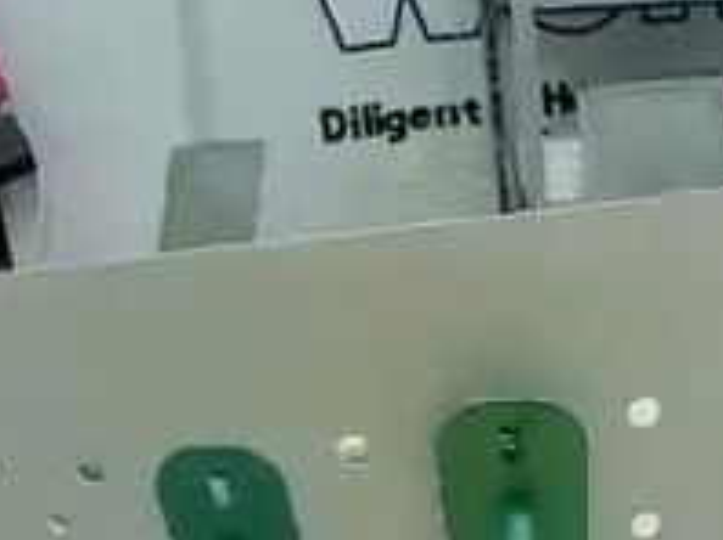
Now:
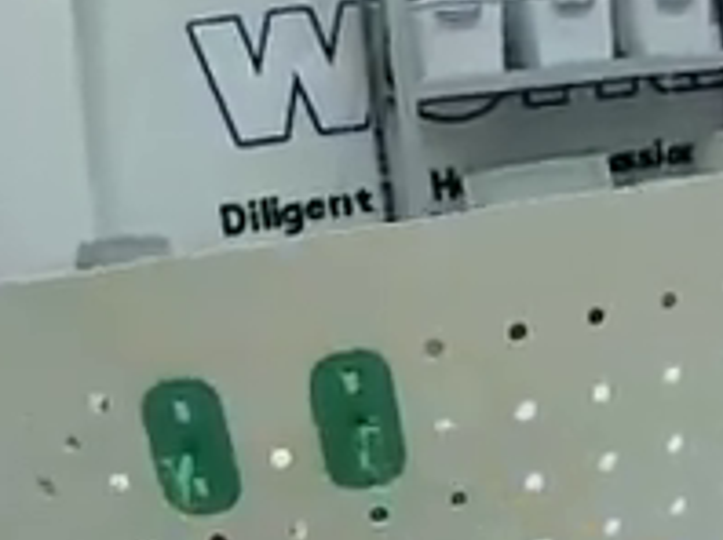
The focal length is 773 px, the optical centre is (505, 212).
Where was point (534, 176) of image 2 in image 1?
[651, 96]
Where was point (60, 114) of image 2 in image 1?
[155, 15]
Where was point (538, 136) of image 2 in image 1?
[657, 53]
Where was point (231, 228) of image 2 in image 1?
[331, 135]
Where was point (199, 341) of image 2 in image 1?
[244, 390]
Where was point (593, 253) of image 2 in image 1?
out of view
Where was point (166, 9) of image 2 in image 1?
out of view
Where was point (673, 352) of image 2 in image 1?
out of view
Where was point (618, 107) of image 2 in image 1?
out of view
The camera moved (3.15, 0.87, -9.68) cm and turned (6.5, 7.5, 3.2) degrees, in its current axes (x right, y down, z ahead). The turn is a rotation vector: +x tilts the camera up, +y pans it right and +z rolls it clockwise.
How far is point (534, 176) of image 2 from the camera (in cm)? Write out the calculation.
In image 1: (651, 96)
Lens distortion: small
Without the rotation = (651, 96) rotated by (-6.5, -7.5, -3.2) degrees = (543, 181)
Shift in x = 543 - 534 = 9 px, too small to triangulate
Estimated depth ~ 231.4 cm
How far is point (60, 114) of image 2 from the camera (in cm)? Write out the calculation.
In image 1: (155, 15)
Lens distortion: too large to triangulate
Estimated depth ~ 206.6 cm
